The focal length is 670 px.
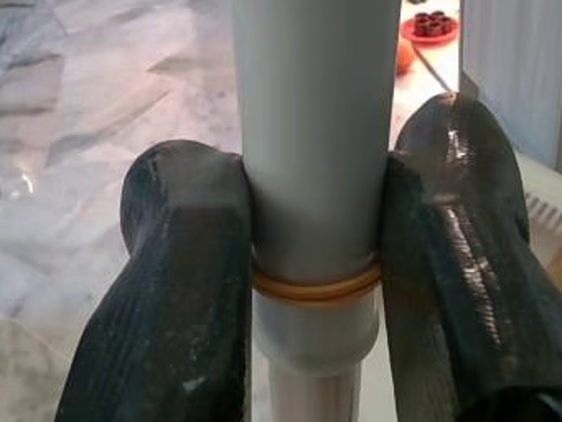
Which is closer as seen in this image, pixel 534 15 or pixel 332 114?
pixel 332 114

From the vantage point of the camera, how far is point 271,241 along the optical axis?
0.097 metres

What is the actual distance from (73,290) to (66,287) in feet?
0.060

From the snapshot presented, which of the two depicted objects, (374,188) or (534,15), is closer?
(374,188)

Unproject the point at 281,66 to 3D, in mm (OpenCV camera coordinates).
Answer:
(0, -17, 78)

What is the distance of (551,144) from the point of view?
1.113m

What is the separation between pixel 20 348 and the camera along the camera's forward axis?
111.2cm

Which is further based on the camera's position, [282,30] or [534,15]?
[534,15]

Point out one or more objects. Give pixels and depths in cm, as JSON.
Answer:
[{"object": "broom handle", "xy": [312, 76], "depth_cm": 7.8}]

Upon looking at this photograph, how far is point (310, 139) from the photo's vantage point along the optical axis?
84mm

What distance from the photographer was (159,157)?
0.390ft

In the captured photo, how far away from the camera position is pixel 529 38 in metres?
1.094

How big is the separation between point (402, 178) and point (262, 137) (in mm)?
20

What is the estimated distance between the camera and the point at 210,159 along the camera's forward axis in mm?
106

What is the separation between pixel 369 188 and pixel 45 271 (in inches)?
48.75

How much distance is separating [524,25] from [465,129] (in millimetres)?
1109

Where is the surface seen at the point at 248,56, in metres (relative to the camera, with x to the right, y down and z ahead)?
(-0.004, -0.019, 0.081)

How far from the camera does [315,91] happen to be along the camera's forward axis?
80 millimetres
